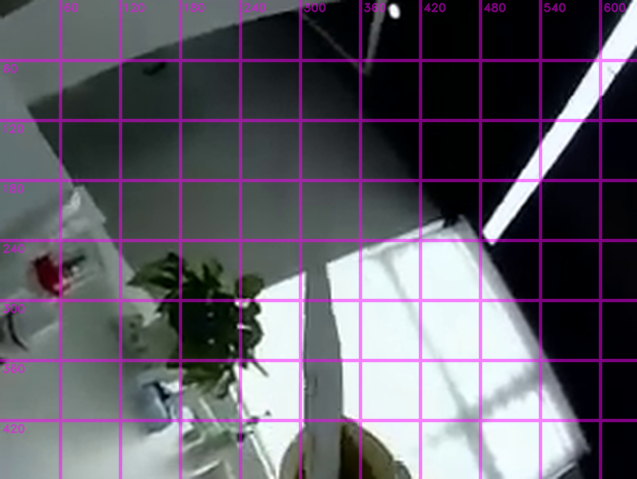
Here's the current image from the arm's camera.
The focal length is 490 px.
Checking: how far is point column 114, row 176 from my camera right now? roughly 2.93 m
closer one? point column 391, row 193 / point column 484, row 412 point column 484, row 412
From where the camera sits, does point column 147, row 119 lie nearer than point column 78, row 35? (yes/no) no
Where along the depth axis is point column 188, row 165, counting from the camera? roughly 3.00 m
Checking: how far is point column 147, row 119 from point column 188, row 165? roughly 0.53 m
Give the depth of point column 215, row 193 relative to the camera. roughly 2.93 m
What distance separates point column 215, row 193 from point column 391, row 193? roughly 1.09 m
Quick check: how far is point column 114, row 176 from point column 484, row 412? roughly 2.69 m
